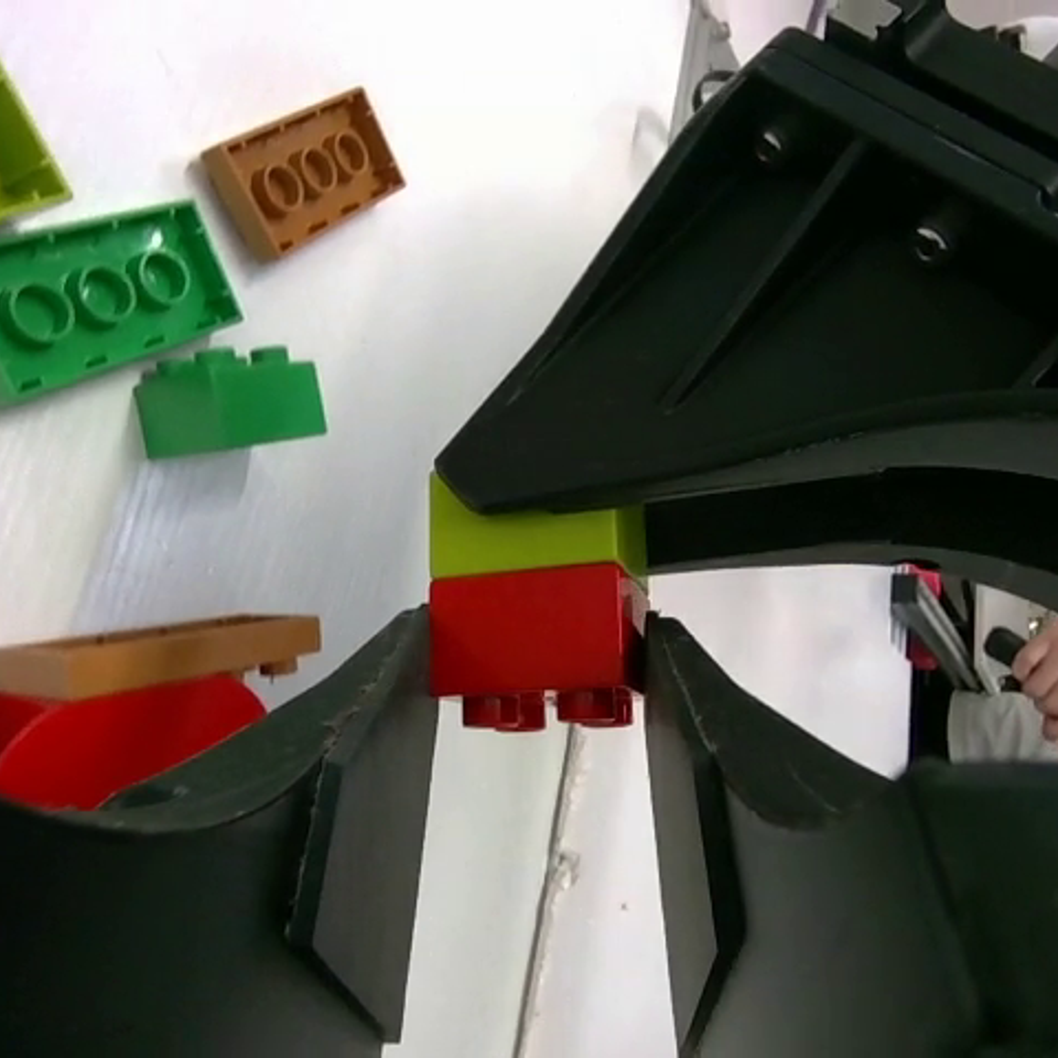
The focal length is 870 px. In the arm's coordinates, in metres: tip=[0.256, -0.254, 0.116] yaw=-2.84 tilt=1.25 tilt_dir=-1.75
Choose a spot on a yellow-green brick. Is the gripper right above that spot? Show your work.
Yellow-green brick: pixel (470, 545)
Going straight down, the gripper lands at: (236, 641)
Error right in the image ~ -0.015 m (as if seen from straight overhead; perspective puts the point's pixel right of the landing spot)
Error up in the image ~ 0.015 m
Image right, in the arm's axes = (cos(yaw), sin(yaw)) = (cos(-2.84), sin(-2.84)) = (-0.955, -0.297)
Image up, in the arm's axes = (-sin(yaw), cos(yaw)) = (0.297, -0.955)
Move = error right * image right + error up * image up = -0.015 * (-0.955, -0.297) + 0.015 * (0.297, -0.955) = (0.019, -0.010) m
New position = tip + move = (0.256, -0.254) + (0.019, -0.010) = (0.275, -0.264) m
Length of the move = sqrt(0.019**2 + (-0.010)**2) = 0.021 m
Lined up (within 0.02 m)? 0.021 >= 0.02, so no
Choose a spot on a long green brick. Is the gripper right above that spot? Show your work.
Long green brick: pixel (54, 307)
Going straight down, the gripper lands at: (236, 641)
Error right in the image ~ -0.038 m
Error up in the image ~ 0.075 m
Image right, in the arm's axes = (cos(yaw), sin(yaw)) = (cos(-2.84), sin(-2.84)) = (-0.955, -0.297)
Image up, in the arm's axes = (-sin(yaw), cos(yaw)) = (0.297, -0.955)
Move = error right * image right + error up * image up = -0.038 * (-0.955, -0.297) + 0.075 * (0.297, -0.955) = (0.059, -0.060) m
New position = tip + move = (0.256, -0.254) + (0.059, -0.060) = (0.315, -0.314) m
Length of the move = sqrt(0.059**2 + (-0.060)**2) = 0.084 m
Lined up (within 0.02 m)? 0.084 >= 0.02, so no
